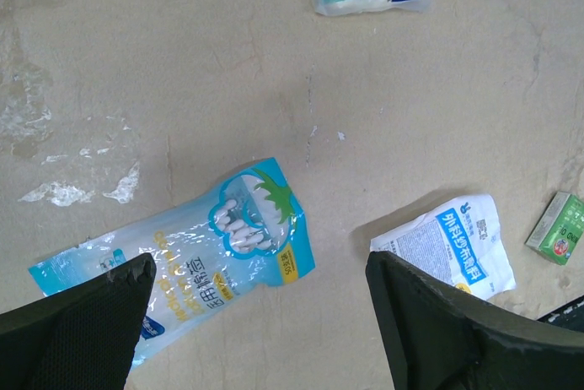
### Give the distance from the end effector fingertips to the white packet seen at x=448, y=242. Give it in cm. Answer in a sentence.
I'd put it at 19.0 centimeters.

